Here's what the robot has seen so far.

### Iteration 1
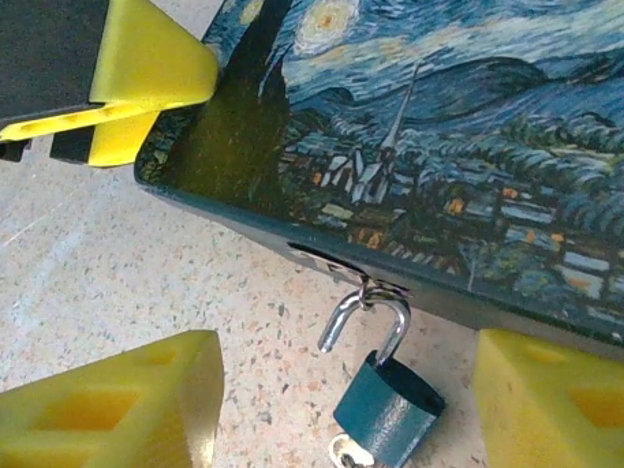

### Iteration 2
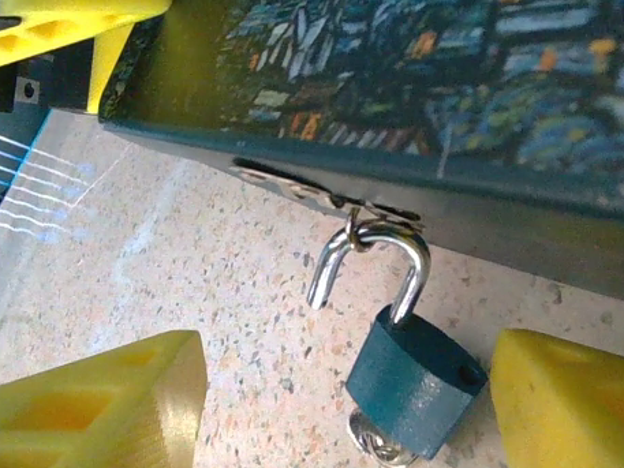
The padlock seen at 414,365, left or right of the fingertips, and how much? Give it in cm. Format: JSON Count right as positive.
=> {"right_cm": 1.3}
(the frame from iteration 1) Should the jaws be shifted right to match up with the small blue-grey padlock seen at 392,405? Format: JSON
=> {"result": true}
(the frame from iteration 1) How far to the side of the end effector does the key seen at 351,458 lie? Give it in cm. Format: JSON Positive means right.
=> {"right_cm": 0.2}
